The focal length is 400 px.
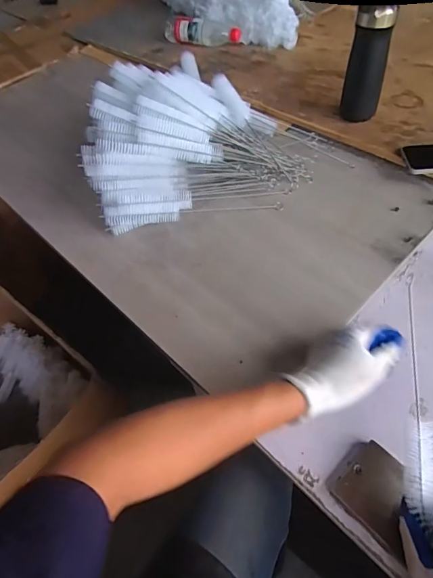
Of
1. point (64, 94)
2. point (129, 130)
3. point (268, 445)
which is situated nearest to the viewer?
point (268, 445)

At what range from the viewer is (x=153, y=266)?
66.9 cm

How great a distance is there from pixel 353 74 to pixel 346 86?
2.7 centimetres

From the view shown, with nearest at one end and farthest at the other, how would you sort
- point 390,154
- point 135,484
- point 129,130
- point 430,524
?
point 135,484 → point 430,524 → point 129,130 → point 390,154

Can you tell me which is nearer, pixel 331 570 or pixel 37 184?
pixel 37 184

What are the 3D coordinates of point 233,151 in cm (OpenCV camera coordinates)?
(3.1, -26.0, 75.1)

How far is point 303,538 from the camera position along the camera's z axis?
3.106 feet

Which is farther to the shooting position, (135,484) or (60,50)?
(60,50)

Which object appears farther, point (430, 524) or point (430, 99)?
point (430, 99)

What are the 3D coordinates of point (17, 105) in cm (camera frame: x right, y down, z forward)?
(-55.9, -51.3, 111.0)

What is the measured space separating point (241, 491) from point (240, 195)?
1.601 feet

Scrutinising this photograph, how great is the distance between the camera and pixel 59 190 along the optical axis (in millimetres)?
793

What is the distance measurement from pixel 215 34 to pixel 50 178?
67.8 cm

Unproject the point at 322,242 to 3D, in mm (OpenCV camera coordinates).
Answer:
(181, -79, 675)

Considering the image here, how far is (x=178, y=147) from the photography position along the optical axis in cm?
69.9

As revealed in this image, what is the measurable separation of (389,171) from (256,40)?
2.054ft

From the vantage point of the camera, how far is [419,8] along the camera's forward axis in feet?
3.768

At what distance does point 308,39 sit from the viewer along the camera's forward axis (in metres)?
1.103

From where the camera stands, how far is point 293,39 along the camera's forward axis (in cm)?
107.1

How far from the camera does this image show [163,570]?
45.9 centimetres

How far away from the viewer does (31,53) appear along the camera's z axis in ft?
4.140

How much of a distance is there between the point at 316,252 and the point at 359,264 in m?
0.071

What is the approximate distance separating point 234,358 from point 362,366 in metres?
0.174
